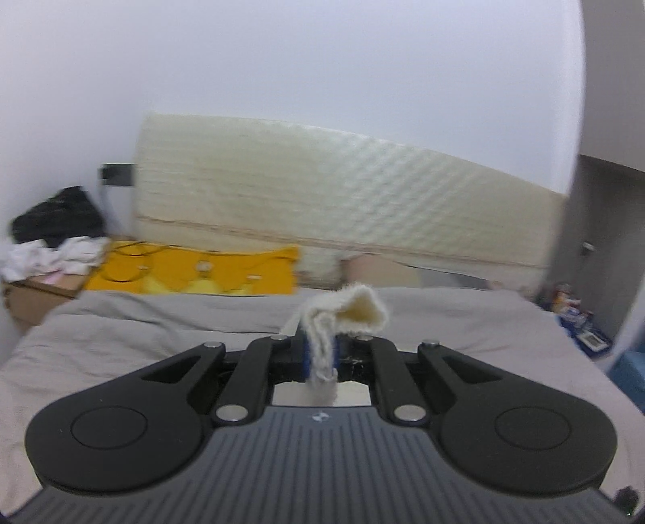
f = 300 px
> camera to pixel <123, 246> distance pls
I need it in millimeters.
I'd say 866 millimeters.
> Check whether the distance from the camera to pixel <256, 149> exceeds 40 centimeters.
Yes.
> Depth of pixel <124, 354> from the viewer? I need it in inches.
Around 20.8 inches.
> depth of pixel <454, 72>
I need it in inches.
I'd estimate 36.3 inches.
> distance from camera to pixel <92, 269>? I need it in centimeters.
The depth is 75.2 centimeters.
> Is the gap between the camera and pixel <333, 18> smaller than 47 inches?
Yes.
